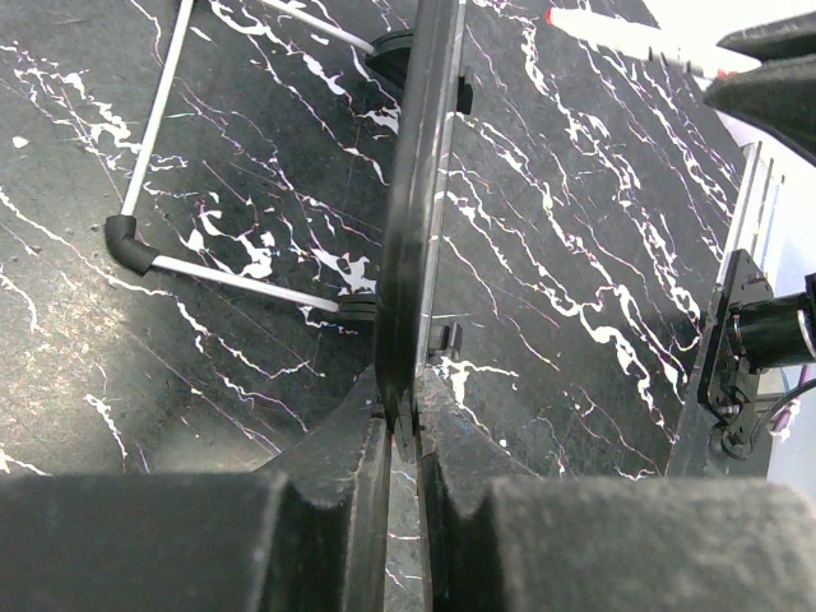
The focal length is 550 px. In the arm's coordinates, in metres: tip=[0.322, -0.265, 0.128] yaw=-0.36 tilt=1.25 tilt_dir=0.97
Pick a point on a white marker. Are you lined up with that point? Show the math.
White marker: pixel (640, 41)
Spot straight below the gripper: (251, 414)
Gap right in the picture ≈ 0.068 m
Gap up in the picture ≈ 0.117 m
Picture right, in the arm's axes = (cos(yaw), sin(yaw)) = (cos(-0.36), sin(-0.36)) = (0.936, -0.352)
Picture up, in the arm's axes = (-sin(yaw), cos(yaw)) = (0.352, 0.936)
Move = gap right * picture right + gap up * picture up = 0.068 * (0.936, -0.352) + 0.117 * (0.352, 0.936) = (0.105, 0.086) m
New position = tip + move = (0.322, -0.265) + (0.105, 0.086) = (0.427, -0.179) m
Length of the move = sqrt(0.105^2 + 0.086^2) = 0.136 m
Lined up (within 0.02 m)? 0.136 >= 0.02, so no
